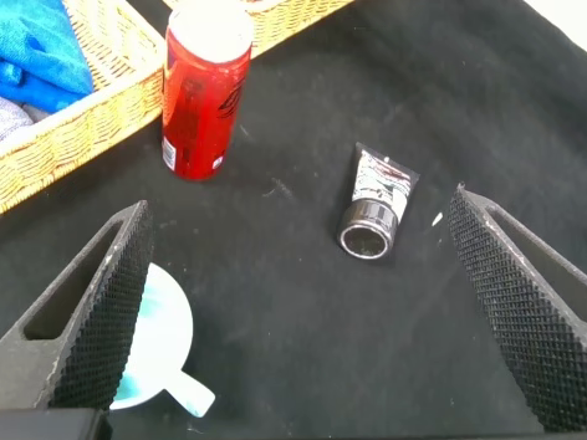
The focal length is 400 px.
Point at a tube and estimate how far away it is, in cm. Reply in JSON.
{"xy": [384, 184], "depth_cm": 37.8}
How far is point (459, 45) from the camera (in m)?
0.56
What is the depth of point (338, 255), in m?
0.37
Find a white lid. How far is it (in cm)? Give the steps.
Position in the image: (210, 25)
Endpoints: (172, 31), (253, 31)
Size in pixels = 253 - 172 = 81 px
Physical size ~ 5.1 cm
Depth = focal length * physical size / size in pixels = 400 * 5.1 / 81 = 25.2 cm
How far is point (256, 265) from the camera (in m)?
0.34
